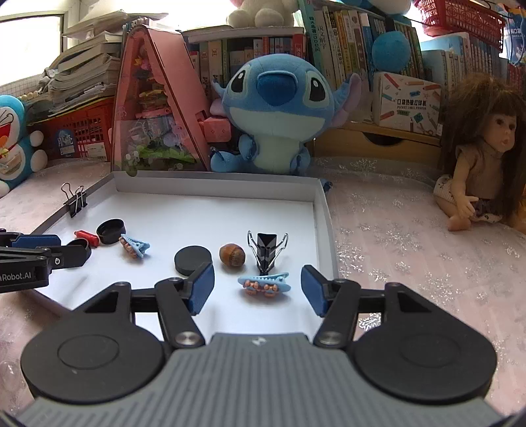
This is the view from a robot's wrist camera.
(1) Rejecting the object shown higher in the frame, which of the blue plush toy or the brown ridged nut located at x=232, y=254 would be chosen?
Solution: the brown ridged nut
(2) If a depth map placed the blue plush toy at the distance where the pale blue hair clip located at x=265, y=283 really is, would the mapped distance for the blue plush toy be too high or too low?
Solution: too low
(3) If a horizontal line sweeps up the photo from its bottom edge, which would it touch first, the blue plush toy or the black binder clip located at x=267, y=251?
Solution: the black binder clip
